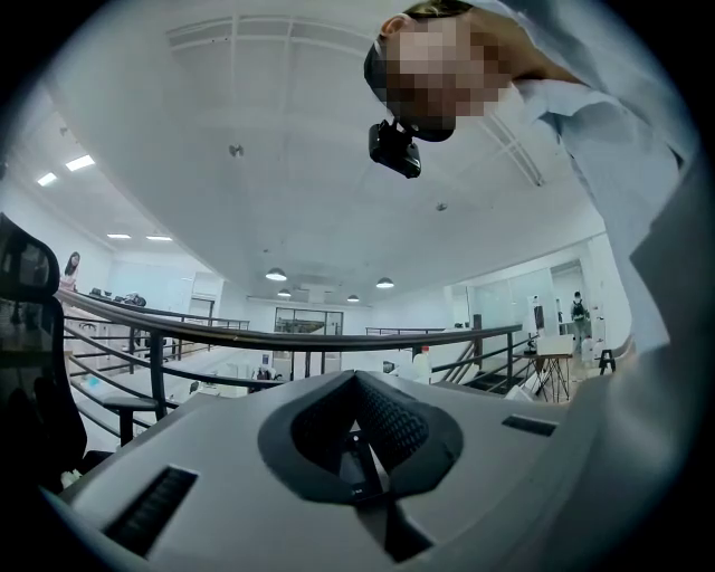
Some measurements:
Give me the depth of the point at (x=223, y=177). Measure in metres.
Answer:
2.30
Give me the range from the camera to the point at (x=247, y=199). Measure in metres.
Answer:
2.95
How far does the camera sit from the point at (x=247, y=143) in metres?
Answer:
1.85
